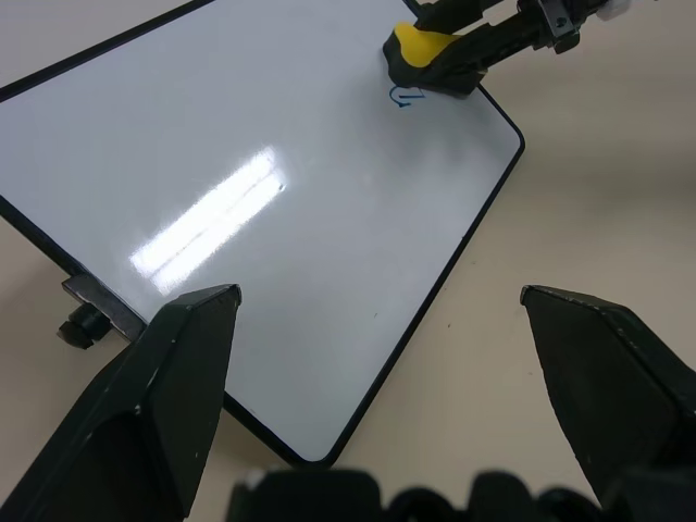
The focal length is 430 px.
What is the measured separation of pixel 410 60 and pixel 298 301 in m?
0.163

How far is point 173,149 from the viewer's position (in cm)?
19.0

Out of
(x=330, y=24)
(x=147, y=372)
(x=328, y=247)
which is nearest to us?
(x=147, y=372)

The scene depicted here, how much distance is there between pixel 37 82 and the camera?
0.171 metres

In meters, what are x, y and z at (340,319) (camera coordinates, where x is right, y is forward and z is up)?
(-0.003, 0.206, -0.027)

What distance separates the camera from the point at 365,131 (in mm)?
248

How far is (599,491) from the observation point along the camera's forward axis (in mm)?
74

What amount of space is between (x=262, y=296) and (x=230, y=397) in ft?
0.146

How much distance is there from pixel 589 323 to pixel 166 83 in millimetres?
199

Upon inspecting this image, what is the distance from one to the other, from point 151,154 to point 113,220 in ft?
0.112

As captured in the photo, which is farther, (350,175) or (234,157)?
(350,175)

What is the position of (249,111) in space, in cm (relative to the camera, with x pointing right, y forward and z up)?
(-4.9, 21.5, 7.5)

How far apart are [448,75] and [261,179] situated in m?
0.144

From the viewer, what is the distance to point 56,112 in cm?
17.1

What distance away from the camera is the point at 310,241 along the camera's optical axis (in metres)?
0.210

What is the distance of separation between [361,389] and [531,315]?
113 millimetres

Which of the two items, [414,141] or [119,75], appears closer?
[119,75]

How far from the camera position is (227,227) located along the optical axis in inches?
7.56

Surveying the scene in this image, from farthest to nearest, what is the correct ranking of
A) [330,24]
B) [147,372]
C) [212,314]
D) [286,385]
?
[330,24] > [286,385] > [212,314] > [147,372]

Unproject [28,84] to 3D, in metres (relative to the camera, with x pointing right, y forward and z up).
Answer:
(-0.127, 0.169, 0.071)

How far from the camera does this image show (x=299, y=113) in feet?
0.751

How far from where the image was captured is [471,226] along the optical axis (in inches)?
10.45

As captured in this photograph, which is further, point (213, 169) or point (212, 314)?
point (213, 169)
